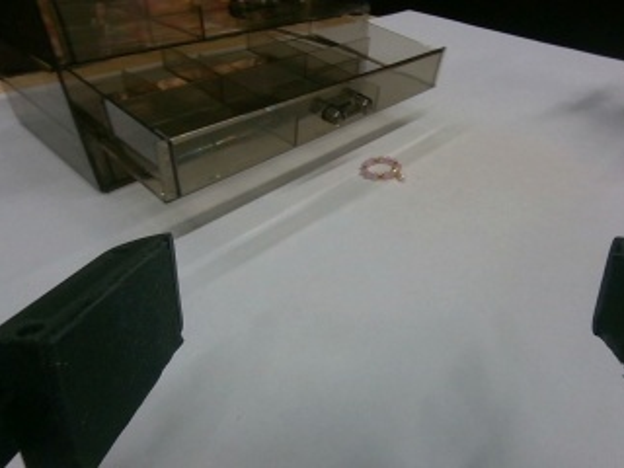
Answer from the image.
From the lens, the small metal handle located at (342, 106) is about 245 millimeters away.
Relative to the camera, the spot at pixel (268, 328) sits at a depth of 184 millimeters.
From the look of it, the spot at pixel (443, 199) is 259 millimeters from the camera.
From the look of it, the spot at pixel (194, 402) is 159 millimeters from the camera.
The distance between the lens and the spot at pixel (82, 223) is 236 millimeters.
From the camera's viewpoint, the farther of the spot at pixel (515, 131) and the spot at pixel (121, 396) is the spot at pixel (515, 131).
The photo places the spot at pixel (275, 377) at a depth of 167 millimeters.
